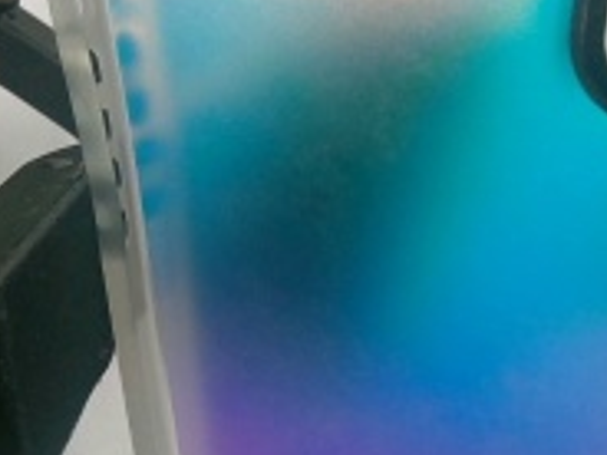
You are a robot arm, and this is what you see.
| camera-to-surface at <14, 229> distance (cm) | 7.6 |
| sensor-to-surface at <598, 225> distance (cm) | 7.0 |
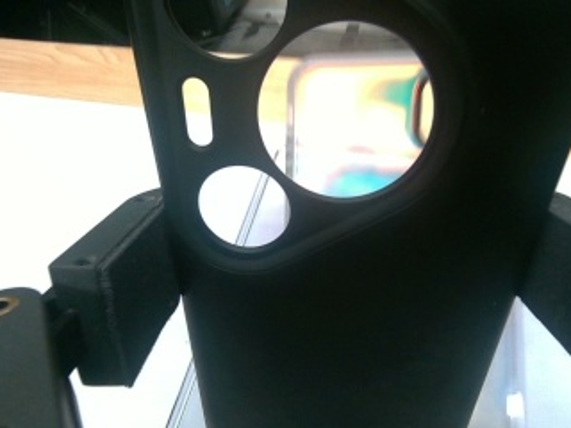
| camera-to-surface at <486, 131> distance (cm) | 6.8 |
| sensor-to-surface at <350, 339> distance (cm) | 8.8 |
